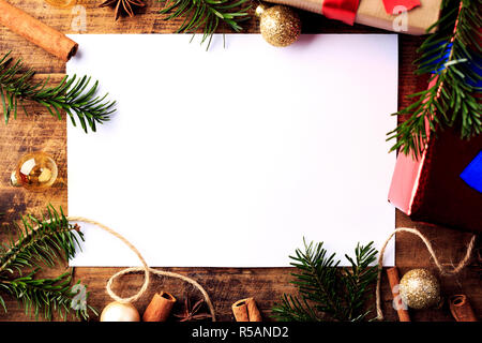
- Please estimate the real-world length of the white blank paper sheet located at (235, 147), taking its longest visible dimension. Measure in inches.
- Best guess, 8.4 inches.
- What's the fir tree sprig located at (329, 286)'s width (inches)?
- About 2.8 inches across.
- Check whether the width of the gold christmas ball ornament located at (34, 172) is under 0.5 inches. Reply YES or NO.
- NO
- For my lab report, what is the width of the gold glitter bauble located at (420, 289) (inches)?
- It's about 1.1 inches across.
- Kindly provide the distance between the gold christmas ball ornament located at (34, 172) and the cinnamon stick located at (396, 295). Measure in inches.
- roughly 9.6 inches
